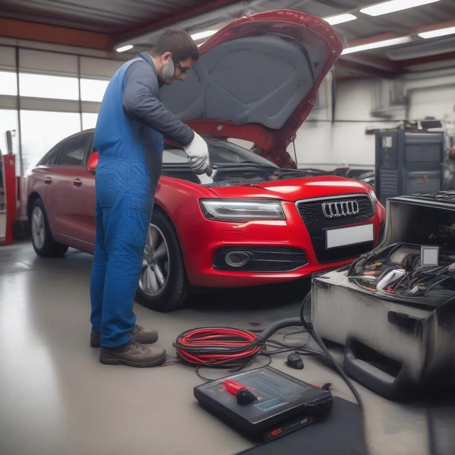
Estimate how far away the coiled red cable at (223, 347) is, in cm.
219.3
